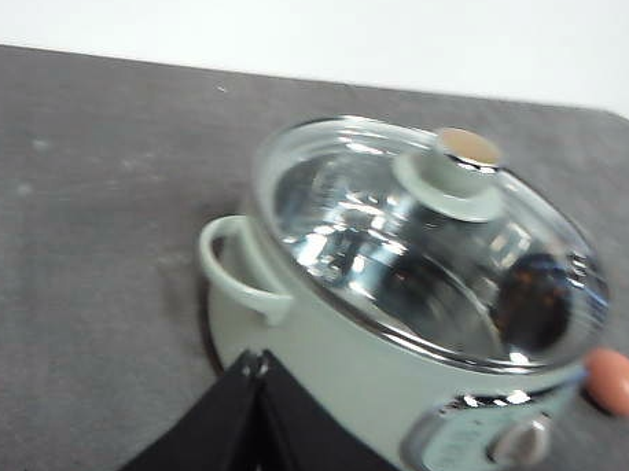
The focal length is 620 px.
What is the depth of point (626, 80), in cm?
103.8
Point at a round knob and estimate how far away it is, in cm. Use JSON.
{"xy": [525, 442], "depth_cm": 34.3}
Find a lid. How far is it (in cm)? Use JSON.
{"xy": [370, 243], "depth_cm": 50.4}
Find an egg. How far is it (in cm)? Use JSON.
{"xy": [617, 385], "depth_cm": 49.8}
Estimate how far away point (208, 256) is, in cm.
34.5
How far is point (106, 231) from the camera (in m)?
0.52
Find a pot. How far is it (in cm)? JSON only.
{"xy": [427, 295], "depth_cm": 50.5}
